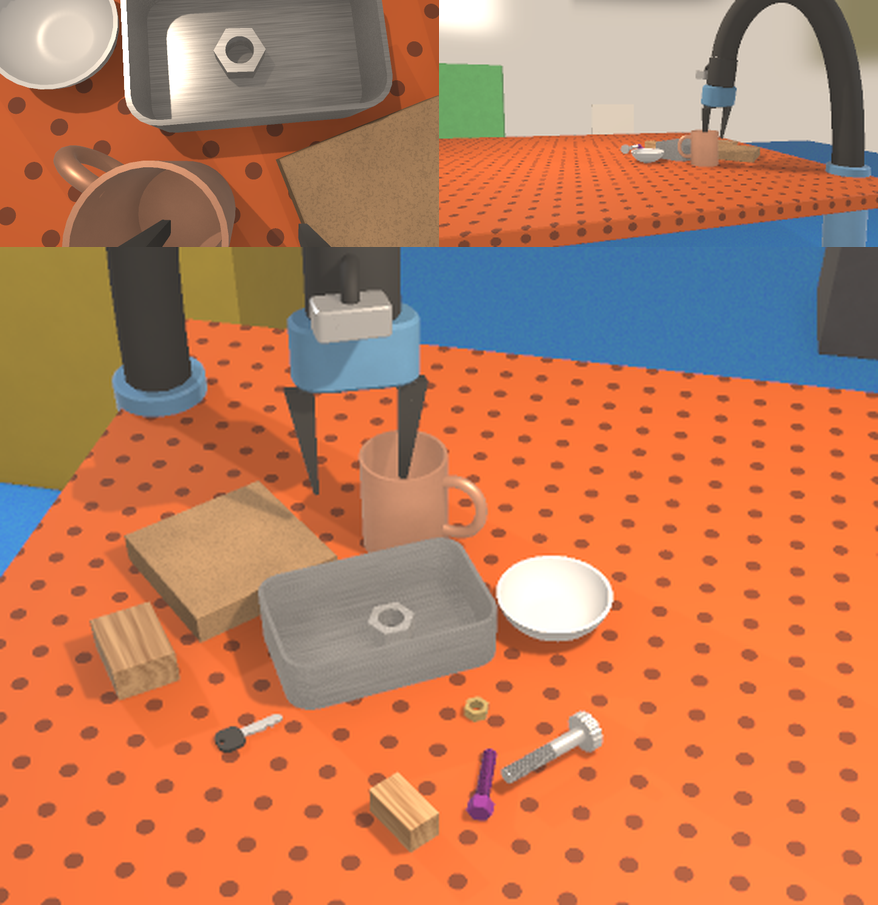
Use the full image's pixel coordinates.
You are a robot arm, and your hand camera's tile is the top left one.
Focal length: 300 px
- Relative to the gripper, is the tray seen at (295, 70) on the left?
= No.
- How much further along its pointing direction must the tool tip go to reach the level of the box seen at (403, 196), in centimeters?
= 4.2
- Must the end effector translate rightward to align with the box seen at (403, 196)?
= Yes.
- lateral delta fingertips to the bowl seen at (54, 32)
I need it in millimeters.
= left 141
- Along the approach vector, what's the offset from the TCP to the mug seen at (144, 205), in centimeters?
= 5.4
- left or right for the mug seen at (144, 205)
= left
